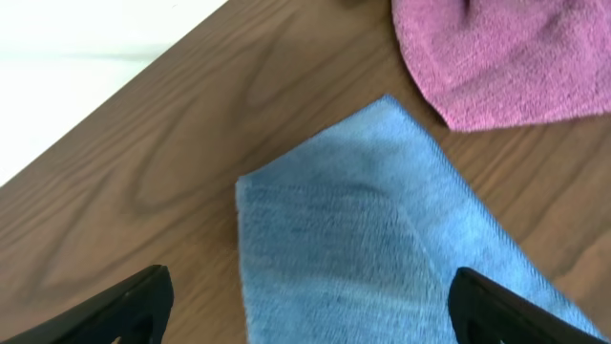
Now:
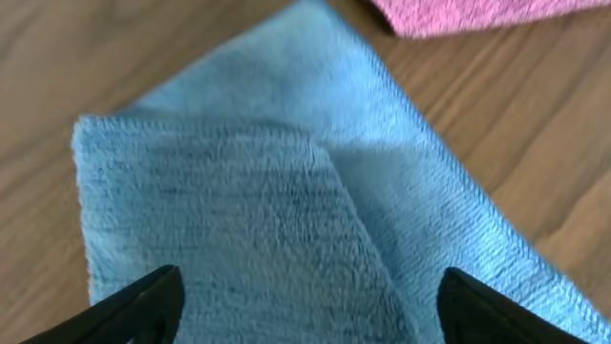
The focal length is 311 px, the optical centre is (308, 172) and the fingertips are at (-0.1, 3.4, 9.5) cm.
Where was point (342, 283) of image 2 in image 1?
[419, 296]
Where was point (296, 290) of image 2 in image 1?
[386, 300]
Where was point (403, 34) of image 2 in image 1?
[454, 130]
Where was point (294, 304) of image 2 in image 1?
[385, 309]
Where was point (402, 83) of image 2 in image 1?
[453, 162]
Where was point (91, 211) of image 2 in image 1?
[248, 241]
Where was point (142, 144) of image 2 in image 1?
[281, 199]
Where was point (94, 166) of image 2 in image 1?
[253, 211]
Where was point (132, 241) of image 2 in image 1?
[275, 262]
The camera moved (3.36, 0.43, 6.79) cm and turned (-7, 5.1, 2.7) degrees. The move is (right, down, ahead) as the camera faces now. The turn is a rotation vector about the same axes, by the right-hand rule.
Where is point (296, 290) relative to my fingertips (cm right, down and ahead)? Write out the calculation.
In image 1: (386, 300)
Lens distortion: small
Corrected for the turn = (386, 300) rotated by (7, -5.1, -2.7) degrees = (359, 253)
Parallax in x = 359 − 296 = 63 px
Pixels from centre = 359 − 308 = 51 px
Depth = (focal length × move right − pixels from centre × move ahead) / parallax = (311 × 3.36 − 51 × 6.79) / 63 = (1044.96 − 346.29) / 63 = 698.67 / 63 = 11.1 cm
Right of the camera = (x − centre x) × depth / focal length = (296 − 308) × 11.1 / 311 = -0.4 cm
Down from the camera = (y − centre y) × depth / focal length = (290 − 172) × 11.1 / 311 = 4.2 cm
Offset = (right, down, depth) − fingertips = (-0.4, 4.2, 11.1) − (-0.1, 3.4, 9.5) = (-0.3, 0.8, 1.6) cm
Would closing now pinch that exact spot? maybe
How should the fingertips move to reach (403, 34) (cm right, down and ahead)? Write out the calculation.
In image 1: (454, 130)
Lens distortion: small
Corrected for the turn = (454, 130) rotated by (7, -5.1, -2.7) degrees = (422, 87)
Parallax in y = 87 − 34 = 53 px
Pixels from centre = 87 − 172 = -85 px
Depth = (focal length × move down − pixels from centre × move ahead) / parallax = (311 × 0.43 − (-85) × 6.79) / 53 = (133.73 − (-577.15)) / 53 = 710.88 / 53 = 13.4 cm
Right of the camera = (x − centre x) × depth / focal length = (403 − 308) × 13.4 / 311 = 4.1 cm
Down from the camera = (y − centre y) × depth / focal length = (34 − 172) × 13.4 / 311 = -5.9 cm
Offset = (right, down, depth) − fingertips = (4.1, -5.9, 13.4) − (-0.1, 3.4, 9.5) = (4.2, -9.3, 3.9) cm
Would closing now pinch that exact spot? no
